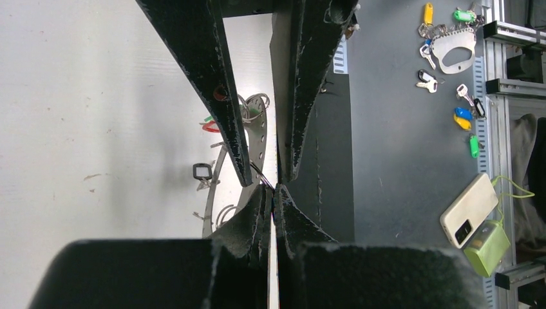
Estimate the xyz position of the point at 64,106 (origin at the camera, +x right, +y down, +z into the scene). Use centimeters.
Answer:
(-24.0, -5.7, 31.3)

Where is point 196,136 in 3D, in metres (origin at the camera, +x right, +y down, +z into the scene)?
(-0.106, -0.027, 0.368)

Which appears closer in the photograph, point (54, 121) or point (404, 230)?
point (54, 121)

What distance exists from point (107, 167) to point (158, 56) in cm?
15.0

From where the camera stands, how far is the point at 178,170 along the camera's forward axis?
358 mm

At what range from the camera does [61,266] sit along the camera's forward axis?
3.2 centimetres

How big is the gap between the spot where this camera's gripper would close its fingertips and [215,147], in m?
0.24

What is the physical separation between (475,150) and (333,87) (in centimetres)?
37.5

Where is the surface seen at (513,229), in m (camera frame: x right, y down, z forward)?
(0.558, 0.171, 0.651)

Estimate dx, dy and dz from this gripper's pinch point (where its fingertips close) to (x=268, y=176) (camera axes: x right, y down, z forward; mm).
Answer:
(-11, 9, 256)

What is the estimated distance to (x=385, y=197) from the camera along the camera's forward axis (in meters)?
0.49

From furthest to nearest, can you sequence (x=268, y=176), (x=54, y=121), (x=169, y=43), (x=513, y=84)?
(x=513, y=84) > (x=268, y=176) > (x=54, y=121) > (x=169, y=43)

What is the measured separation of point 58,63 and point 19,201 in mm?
157

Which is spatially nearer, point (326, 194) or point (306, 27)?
point (306, 27)

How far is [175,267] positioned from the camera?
0.03 meters

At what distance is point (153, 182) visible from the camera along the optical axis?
346mm

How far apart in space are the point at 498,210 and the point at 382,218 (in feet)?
1.10

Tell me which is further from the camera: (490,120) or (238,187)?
(490,120)

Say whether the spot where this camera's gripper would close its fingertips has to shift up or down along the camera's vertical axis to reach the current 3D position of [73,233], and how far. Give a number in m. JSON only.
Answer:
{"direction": "down", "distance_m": 0.068}

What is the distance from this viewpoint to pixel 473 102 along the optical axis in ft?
1.95

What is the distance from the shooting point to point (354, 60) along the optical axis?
0.48 m

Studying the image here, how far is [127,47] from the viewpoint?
339 mm

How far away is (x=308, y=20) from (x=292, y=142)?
0.05 m

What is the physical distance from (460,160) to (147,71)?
60.0 cm

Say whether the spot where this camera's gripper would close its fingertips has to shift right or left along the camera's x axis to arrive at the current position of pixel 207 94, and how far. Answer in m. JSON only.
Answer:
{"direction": "left", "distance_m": 0.022}

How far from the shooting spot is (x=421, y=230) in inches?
20.68

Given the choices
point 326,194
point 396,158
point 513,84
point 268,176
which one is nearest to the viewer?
point 268,176
